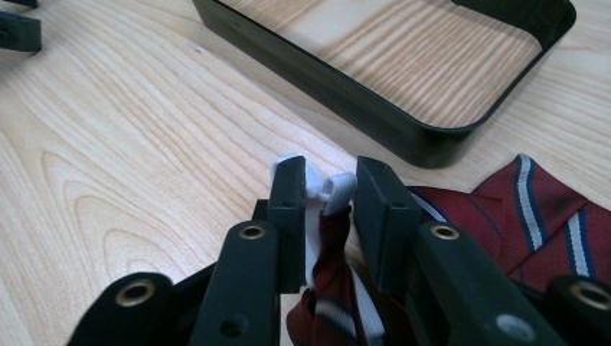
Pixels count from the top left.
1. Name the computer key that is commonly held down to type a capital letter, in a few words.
The Shift key.
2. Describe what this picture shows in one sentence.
A black robotic gripper is holding part of a dark red cloth with white and navy stripes over a light wood-grain surface, next to a black-rimmed tray with a wood-patterned base.
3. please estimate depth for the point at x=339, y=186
10.2 cm
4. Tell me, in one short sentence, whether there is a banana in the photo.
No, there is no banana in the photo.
